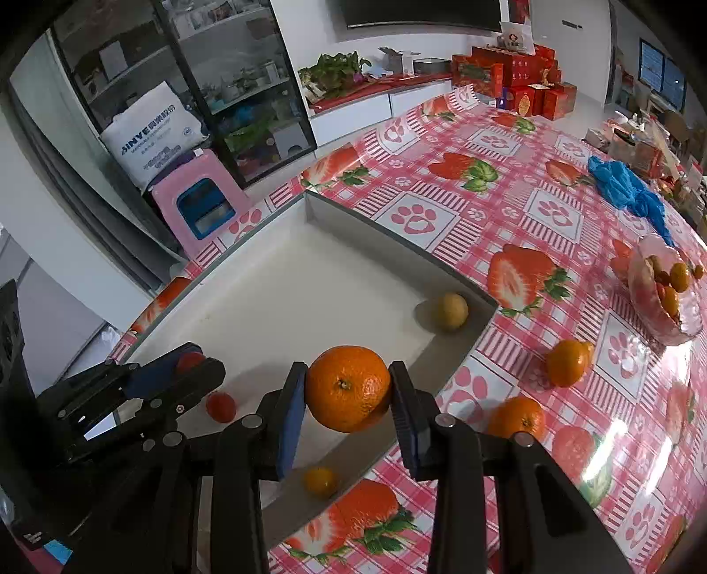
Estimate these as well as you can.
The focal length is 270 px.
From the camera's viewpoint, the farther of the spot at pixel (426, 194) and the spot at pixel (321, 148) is the spot at pixel (321, 148).
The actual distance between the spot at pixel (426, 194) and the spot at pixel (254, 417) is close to 279mm.
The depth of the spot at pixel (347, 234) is 247mm.
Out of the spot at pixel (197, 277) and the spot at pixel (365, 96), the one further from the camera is the spot at pixel (365, 96).
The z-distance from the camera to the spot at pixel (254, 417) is 80mm.
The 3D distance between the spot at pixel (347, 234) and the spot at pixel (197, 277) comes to 145mm.
